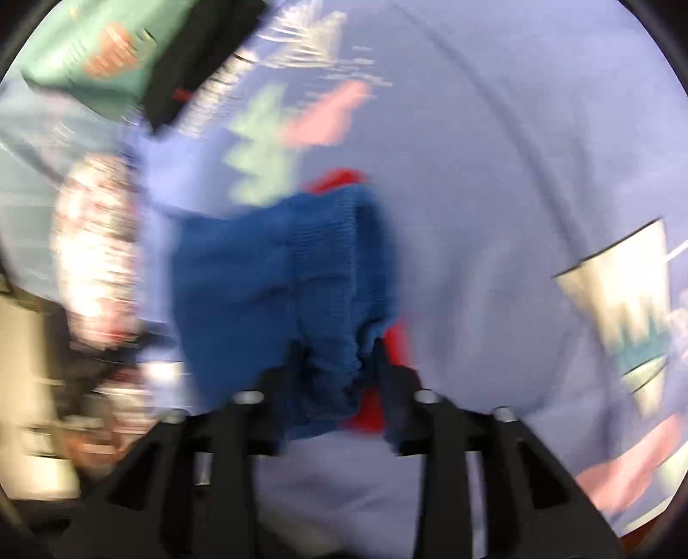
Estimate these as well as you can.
### please estimate depth for the spot at (551, 218)
around 0.101 m

### nearer the camera? the spot at (169, 104) or the spot at (359, 447)
the spot at (359, 447)

### I'd like the distance from the camera to the spot at (413, 399).
around 0.079 m

### The spot at (524, 275) vs the spot at (428, 148), which is nearer the lens?
the spot at (524, 275)

### Checking: how far is the spot at (528, 345) from my camera right now?
around 0.108 m

### What's the distance between the spot at (359, 447) and the spot at (524, 275)?
around 0.148 m

### Determine the distance from the spot at (413, 399) to the spot at (169, 104).
around 0.471 m

